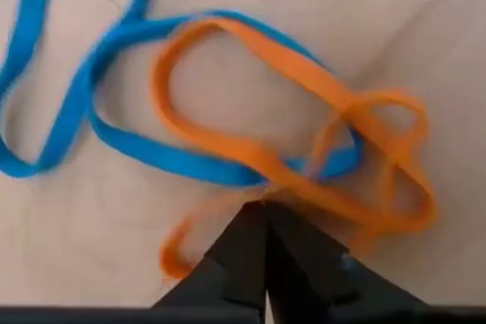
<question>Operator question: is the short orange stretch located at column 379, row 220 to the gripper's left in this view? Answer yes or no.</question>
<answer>no</answer>
